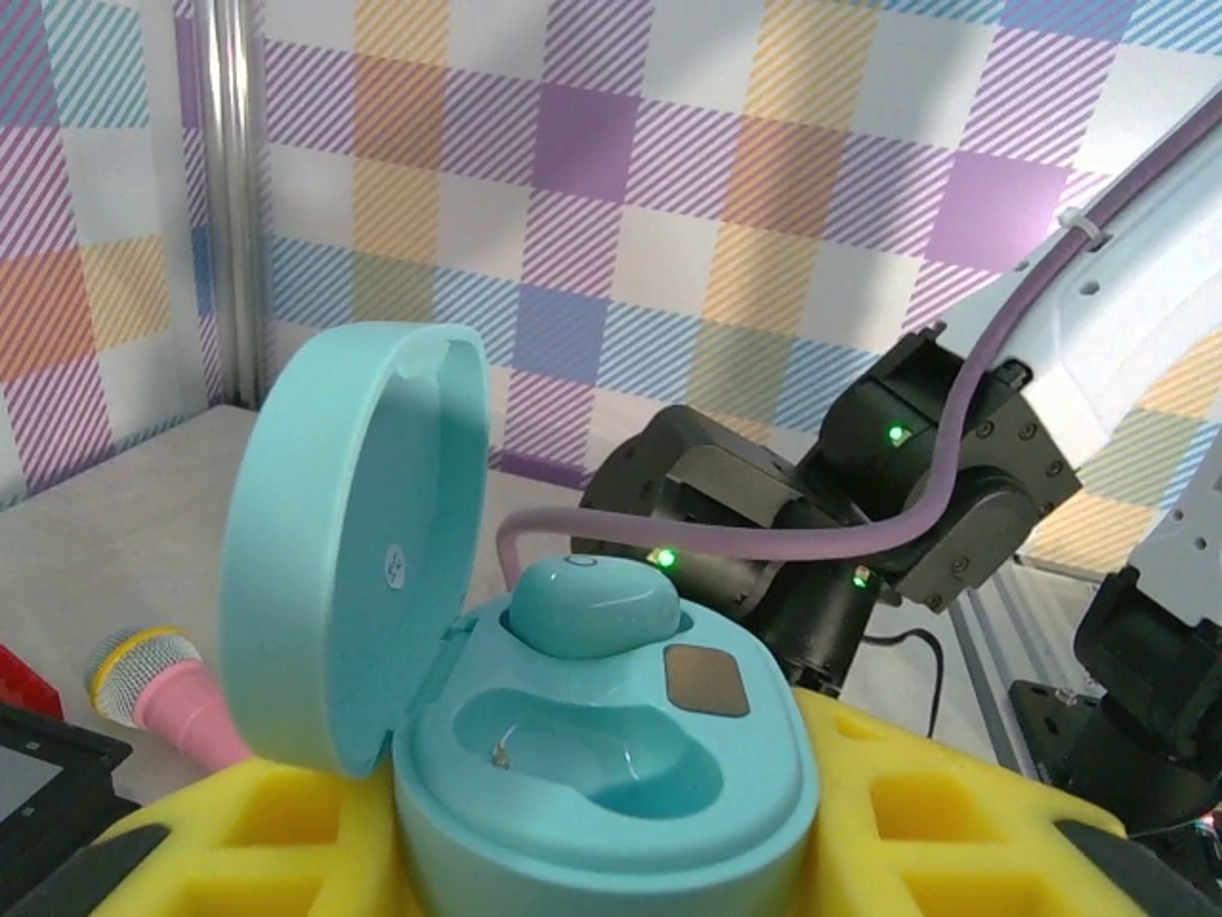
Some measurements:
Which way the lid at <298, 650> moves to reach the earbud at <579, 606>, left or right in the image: right.
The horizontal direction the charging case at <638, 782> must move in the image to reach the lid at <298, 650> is left.
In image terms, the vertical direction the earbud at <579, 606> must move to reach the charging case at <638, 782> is down.
